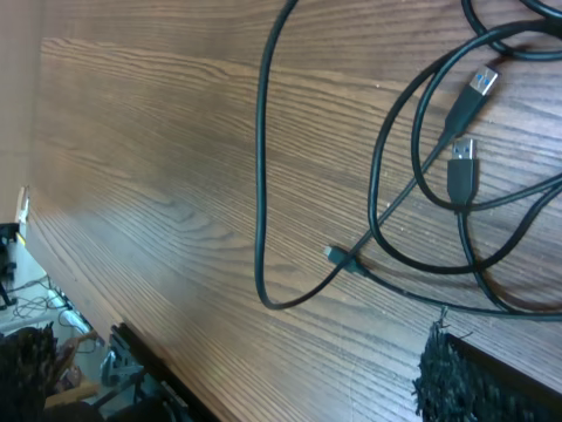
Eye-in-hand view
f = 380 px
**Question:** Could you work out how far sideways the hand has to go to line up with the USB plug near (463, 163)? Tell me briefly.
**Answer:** Around 13.9 centimetres right.

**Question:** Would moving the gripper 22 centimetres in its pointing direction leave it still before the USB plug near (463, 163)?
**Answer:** No

